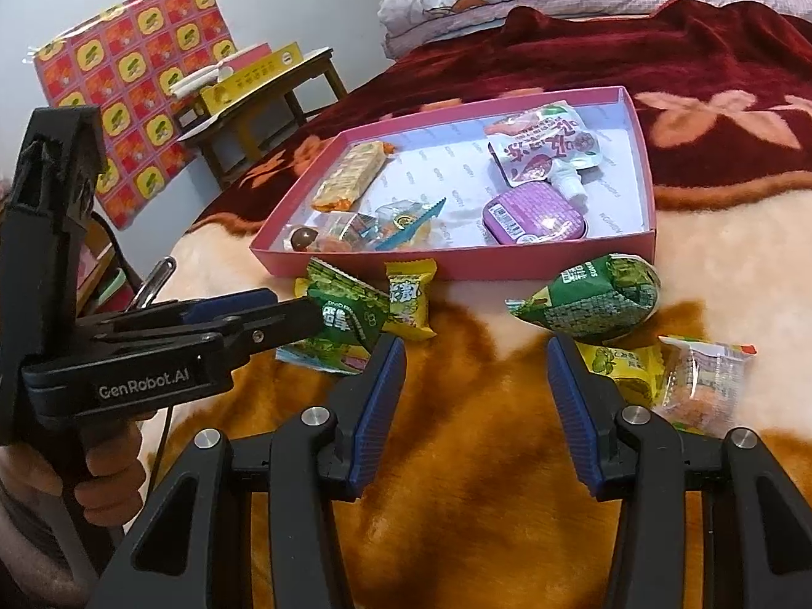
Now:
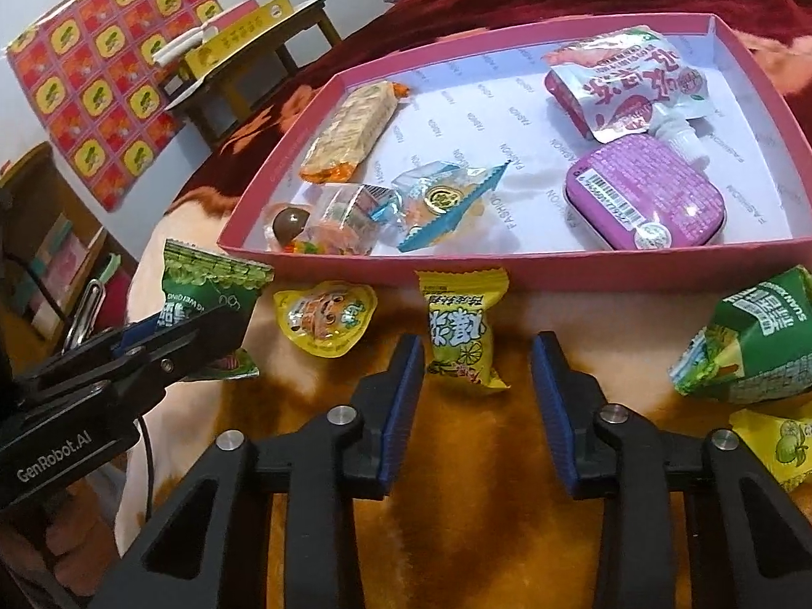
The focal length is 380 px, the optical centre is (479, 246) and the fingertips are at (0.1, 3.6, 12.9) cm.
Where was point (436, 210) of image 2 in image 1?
[400, 227]
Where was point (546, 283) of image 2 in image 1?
[461, 271]
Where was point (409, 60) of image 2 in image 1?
[398, 125]
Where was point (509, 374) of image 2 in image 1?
[437, 327]
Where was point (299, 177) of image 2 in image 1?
[311, 208]
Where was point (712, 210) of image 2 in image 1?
[572, 226]
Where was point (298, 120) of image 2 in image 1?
[310, 166]
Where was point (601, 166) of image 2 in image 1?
[505, 202]
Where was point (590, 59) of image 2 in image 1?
[514, 129]
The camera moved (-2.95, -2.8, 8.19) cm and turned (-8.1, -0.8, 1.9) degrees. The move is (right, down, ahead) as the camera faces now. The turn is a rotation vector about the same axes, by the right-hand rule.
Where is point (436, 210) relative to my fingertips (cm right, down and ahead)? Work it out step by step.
In image 1: (400, 227)
Lens distortion: small
Corrected for the turn = (400, 227) rotated by (8.1, 0.8, -1.9) degrees = (403, 175)
Parallax in y = 175 - 210 = -35 px
Pixels from centre = 175 - 246 = -71 px
Depth = (focal length * move down - pixels from centre * move ahead) / parallax = (380 * (-2.8) - (-71) * 8.19) / (-35) = (-1064 - (-581.49)) / (-35) = -482.51 / (-35) = 13.8 cm
Right of the camera = (x - centre x) * depth / focal length = (436 - 479) * 13.8 / 380 = -1.6 cm
Down from the camera = (y - centre y) * depth / focal length = (210 - 246) * 13.8 / 380 = -1.3 cm
From the fingertips = (right, down, depth) - fingertips = (-1.6, -1.3, 13.8) - (0.1, 3.6, 12.9) = (-1.7, -4.9, 0.9) cm
If I closed now, would that point be between the fingertips? no
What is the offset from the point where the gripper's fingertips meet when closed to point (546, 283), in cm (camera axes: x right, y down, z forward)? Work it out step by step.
In image 1: (461, 271)
Lens distortion: small
Corrected for the turn = (461, 271) rotated by (8.1, 0.8, -1.9) degrees = (466, 218)
Parallax in x = 466 - 546 = -80 px
Pixels from centre = 466 - 479 = -13 px
Depth = (focal length * move right - pixels from centre * move ahead) / parallax = (380 * (-2.95) - (-13) * 8.19) / (-80) = (-1121 - (-106.47)) / (-80) = -1014.53 / (-80) = 12.7 cm
Right of the camera = (x - centre x) * depth / focal length = (546 - 479) * 12.7 / 380 = 2.2 cm
Down from the camera = (y - centre y) * depth / focal length = (283 - 246) * 12.7 / 380 = 1.2 cm
From the fingertips = (right, down, depth) - fingertips = (2.2, 1.2, 12.7) - (0.1, 3.6, 12.9) = (2.1, -2.4, -0.2) cm
If I closed now, would that point be between the fingertips? no
